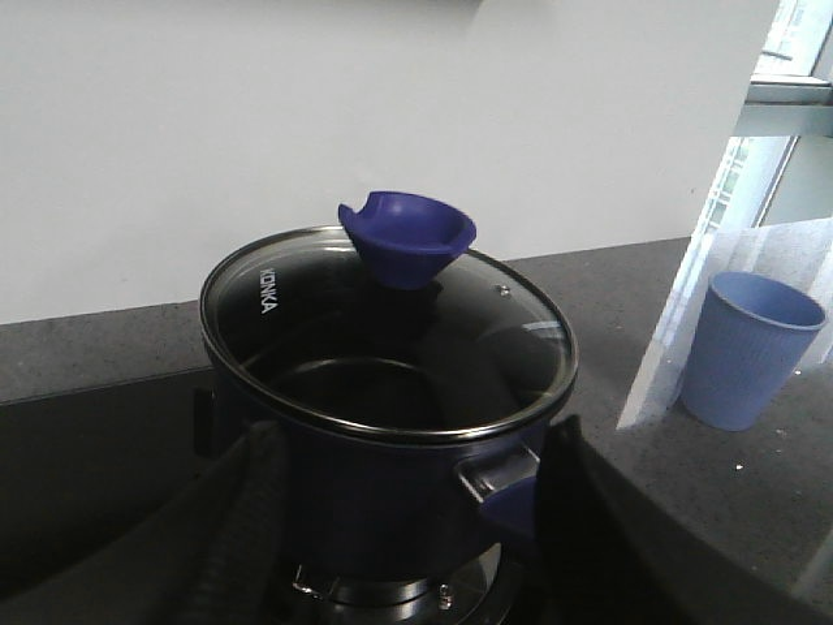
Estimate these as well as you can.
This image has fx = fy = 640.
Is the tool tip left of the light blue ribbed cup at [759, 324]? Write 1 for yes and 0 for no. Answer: 1
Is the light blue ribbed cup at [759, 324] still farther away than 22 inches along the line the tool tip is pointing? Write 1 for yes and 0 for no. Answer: 0
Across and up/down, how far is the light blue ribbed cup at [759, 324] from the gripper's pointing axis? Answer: right by 9.5 inches, down by 4.3 inches
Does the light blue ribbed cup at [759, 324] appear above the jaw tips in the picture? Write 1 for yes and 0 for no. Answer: 1
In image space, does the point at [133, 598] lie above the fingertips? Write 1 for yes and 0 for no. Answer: 0
